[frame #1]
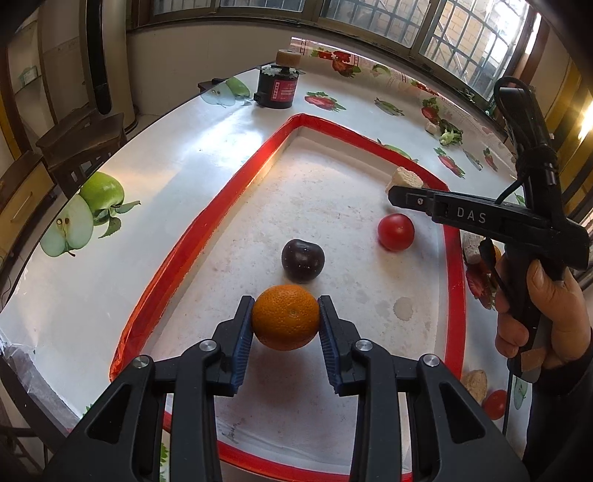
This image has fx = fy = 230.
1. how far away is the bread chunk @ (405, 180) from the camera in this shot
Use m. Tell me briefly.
I'd estimate 0.178 m.
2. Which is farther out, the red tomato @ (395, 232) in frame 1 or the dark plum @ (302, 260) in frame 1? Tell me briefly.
The red tomato.
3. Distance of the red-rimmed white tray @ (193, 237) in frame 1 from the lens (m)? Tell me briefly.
Its depth is about 0.131 m.
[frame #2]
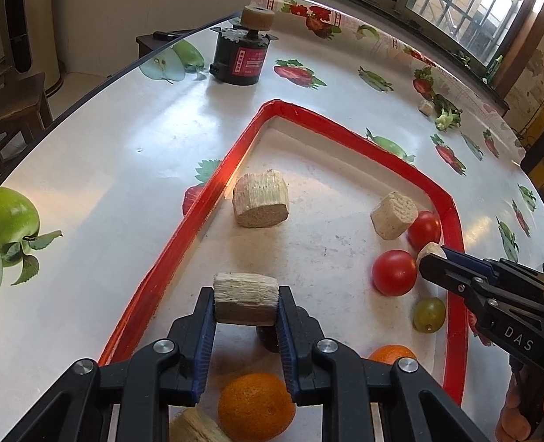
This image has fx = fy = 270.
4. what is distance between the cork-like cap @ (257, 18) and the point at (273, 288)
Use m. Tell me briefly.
Estimated: 0.258 m.
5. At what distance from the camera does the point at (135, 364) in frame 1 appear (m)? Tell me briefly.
The camera is 0.061 m from the point at (135, 364) in frame 1.
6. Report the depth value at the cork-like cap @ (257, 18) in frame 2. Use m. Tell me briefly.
0.220 m, roughly.
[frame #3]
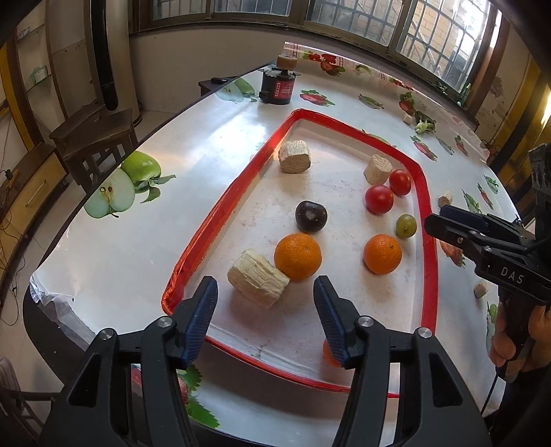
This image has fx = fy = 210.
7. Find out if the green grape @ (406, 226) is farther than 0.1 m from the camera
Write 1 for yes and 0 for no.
1
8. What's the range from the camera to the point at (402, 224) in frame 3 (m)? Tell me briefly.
It's 0.190 m away.
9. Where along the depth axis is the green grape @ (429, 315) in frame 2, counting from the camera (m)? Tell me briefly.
0.157 m from the camera.
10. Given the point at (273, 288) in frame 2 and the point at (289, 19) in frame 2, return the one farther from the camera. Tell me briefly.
The point at (289, 19) in frame 2, it's more distant.
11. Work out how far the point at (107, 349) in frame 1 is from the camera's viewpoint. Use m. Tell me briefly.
About 0.101 m.
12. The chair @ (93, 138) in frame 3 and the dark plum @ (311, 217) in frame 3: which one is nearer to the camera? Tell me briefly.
The dark plum is the nearer one.
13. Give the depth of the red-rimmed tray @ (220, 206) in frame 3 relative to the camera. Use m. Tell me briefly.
That's 0.157 m.
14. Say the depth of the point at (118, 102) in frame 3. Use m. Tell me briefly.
Its depth is about 1.197 m.
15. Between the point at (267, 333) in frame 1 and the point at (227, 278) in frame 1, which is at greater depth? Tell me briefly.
The point at (227, 278) in frame 1, it's more distant.
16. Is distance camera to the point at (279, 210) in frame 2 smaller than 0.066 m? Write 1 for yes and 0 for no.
0
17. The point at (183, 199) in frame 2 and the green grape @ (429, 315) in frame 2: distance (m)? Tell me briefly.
Around 0.188 m, point to point.
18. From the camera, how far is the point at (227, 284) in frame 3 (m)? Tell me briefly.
Approximately 0.153 m.
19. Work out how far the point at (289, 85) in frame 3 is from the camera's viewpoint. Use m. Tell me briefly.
0.305 m or so.
